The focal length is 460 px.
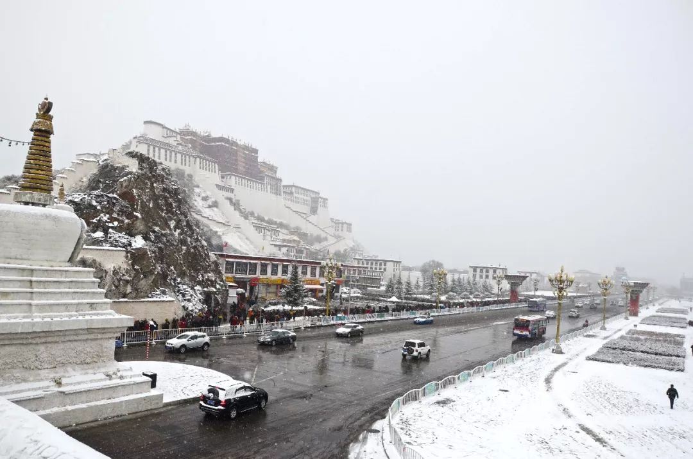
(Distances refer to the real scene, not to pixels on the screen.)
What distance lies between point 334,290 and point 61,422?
194 ft

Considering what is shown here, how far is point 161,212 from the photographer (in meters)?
41.0

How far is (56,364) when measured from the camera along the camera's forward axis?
14.3 meters

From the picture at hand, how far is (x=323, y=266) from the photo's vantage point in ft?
205

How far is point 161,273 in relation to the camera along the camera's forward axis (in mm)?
35719

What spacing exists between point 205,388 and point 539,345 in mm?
25357

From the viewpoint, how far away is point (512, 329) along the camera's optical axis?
48.1 m

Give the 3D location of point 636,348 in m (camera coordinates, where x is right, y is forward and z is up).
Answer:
(23.96, 37.75, -9.79)

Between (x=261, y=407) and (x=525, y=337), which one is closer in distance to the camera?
(x=261, y=407)

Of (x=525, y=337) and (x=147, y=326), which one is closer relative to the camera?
(x=147, y=326)

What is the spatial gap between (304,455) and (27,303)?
949cm

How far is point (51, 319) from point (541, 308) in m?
74.7

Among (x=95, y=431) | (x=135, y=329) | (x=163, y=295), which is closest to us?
(x=95, y=431)

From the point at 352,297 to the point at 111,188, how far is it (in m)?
44.5

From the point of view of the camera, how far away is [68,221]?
599 inches

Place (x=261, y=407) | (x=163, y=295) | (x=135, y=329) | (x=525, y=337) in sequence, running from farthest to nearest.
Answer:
(x=525, y=337) > (x=163, y=295) > (x=135, y=329) > (x=261, y=407)

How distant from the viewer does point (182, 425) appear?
14.6m

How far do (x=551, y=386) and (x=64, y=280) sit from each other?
22084 mm

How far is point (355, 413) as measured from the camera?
17.3 metres

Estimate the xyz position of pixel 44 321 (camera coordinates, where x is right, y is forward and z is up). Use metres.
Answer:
(-9.09, 13.77, -2.76)

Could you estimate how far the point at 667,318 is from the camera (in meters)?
74.0

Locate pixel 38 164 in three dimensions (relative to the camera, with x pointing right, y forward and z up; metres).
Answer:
(-10.74, 15.94, 2.28)

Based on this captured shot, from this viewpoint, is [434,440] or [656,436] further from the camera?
[656,436]
